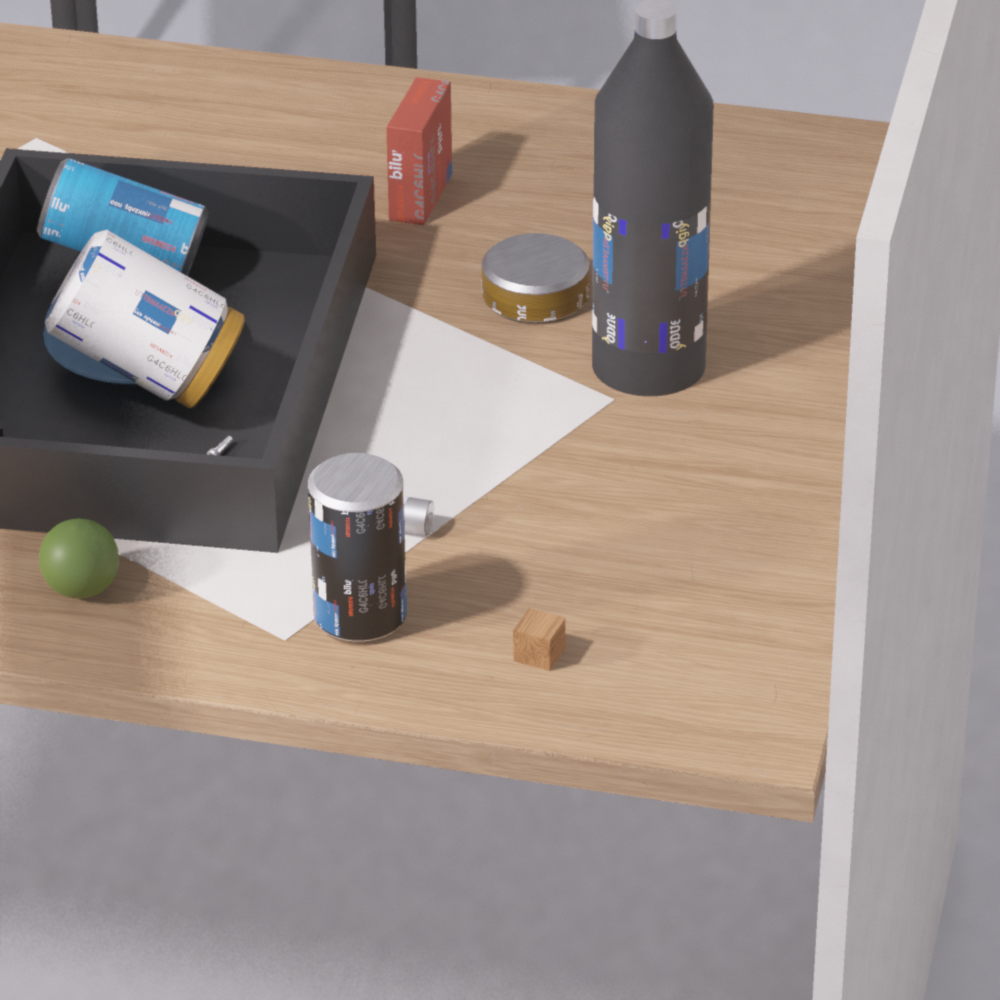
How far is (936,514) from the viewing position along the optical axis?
115.83 inches

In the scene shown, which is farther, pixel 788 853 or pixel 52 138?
pixel 788 853

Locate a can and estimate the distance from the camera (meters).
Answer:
(357,547), 2.655 meters

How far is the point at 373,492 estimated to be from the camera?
2.646 meters

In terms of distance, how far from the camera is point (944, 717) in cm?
333.3

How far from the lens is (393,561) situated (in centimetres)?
267.7

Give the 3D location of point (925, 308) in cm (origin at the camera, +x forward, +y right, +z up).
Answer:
(260.7, 28.7, 12.9)

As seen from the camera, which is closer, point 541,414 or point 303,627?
point 303,627

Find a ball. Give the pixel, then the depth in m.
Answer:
(79, 558), 2.716 m

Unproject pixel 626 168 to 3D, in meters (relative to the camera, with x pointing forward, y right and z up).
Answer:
(2.837, 0.093, 0.243)

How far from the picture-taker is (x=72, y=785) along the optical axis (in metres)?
3.810

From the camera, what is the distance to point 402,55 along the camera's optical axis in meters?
4.364

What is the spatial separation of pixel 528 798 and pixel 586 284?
0.883 m

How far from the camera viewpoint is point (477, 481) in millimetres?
2862

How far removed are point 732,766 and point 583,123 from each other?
0.844 metres

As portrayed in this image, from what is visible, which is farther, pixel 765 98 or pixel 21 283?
pixel 765 98

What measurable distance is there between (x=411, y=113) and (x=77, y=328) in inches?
16.03

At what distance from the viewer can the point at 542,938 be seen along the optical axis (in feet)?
11.905

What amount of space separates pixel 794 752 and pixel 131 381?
627 millimetres
